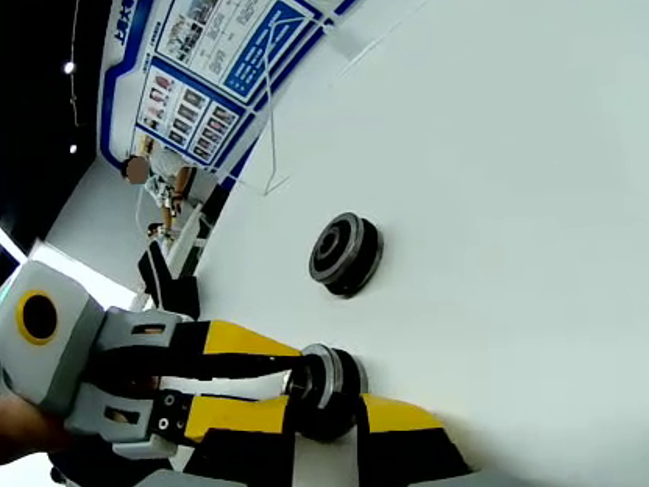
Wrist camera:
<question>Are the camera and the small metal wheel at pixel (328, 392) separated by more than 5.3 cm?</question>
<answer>yep</answer>
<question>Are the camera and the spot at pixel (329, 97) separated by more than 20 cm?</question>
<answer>yep</answer>
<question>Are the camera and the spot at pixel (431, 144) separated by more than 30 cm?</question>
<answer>nope</answer>
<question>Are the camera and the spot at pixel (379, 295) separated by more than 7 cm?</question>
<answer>yep</answer>
